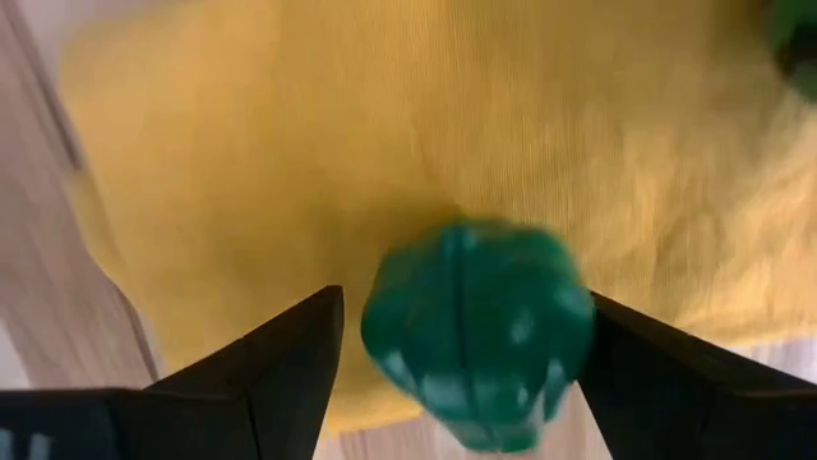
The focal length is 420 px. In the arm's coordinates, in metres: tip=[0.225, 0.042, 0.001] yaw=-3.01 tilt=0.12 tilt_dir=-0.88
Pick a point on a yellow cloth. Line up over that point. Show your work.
Yellow cloth: pixel (421, 142)
Where the gripper would land: (456, 300)
Offset right in the image ≈ -0.010 m
Offset up in the image ≈ 0.041 m
Image right, in the arm's axes = (cos(yaw), sin(yaw)) = (cos(-3.01), sin(-3.01)) = (-0.991, -0.131)
Image up, in the arm's axes = (-sin(yaw), cos(yaw)) = (0.131, -0.991)
Move = offset right * image right + offset up * image up = -0.010 * (-0.991, -0.131) + 0.041 * (0.131, -0.991) = (0.015, -0.039) m
Goal = tip + move = (0.225, 0.042) + (0.015, -0.039) = (0.240, 0.003) m
Length of the move = sqrt(0.015^2 + (-0.039)^2) = 0.042 m
Lined up already (within 0.02 m)? 0.042 >= 0.02, so no
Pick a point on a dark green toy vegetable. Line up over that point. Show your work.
Dark green toy vegetable: pixel (475, 334)
Where the gripper would land: (456, 300)
Offset right in the image ≈ 0.002 m
Offset up in the image ≈ 0.008 m (measured in the arm's xy plane; from this camera angle, the point appears below the landing spot)
Image right, in the arm's axes = (cos(yaw), sin(yaw)) = (cos(-3.01), sin(-3.01)) = (-0.991, -0.131)
Image up, in the arm's axes = (-sin(yaw), cos(yaw)) = (0.131, -0.991)
Move = offset right * image right + offset up * image up = 0.002 * (-0.991, -0.131) + 0.008 * (0.131, -0.991) = (-0.001, -0.008) m
Goal = tip + move = (0.225, 0.042) + (-0.001, -0.008) = (0.224, 0.034) m
Length of the move = sqrt((-0.001)^2 + (-0.008)^2) = 0.008 m
Lined up already (within 0.02 m)? 0.008 < 0.02, so yes
